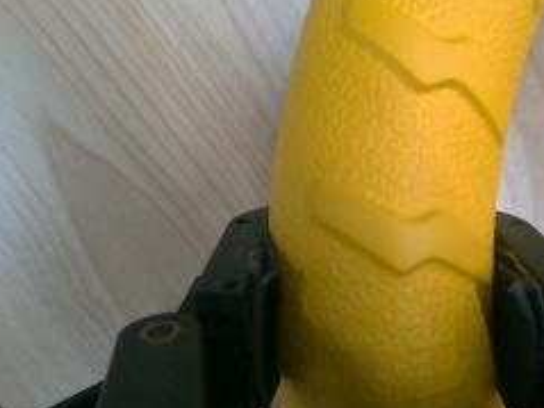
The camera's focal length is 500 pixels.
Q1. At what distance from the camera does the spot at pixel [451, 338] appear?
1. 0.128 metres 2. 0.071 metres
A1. 2

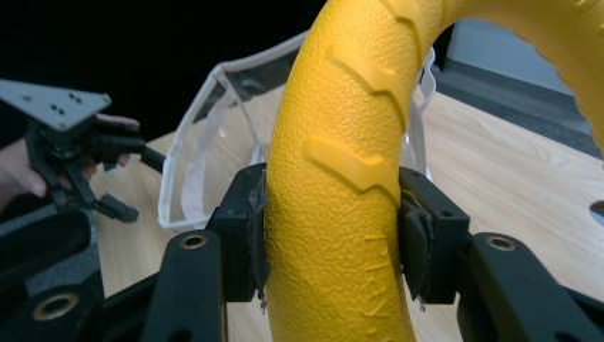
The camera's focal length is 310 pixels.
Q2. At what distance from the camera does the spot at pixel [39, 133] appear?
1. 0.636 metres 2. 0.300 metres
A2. 2

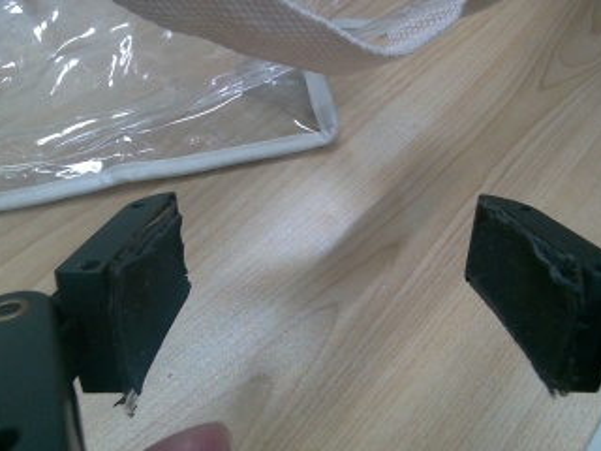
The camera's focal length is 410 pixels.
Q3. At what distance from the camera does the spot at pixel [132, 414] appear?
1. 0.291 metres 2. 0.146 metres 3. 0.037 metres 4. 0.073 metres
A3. 2

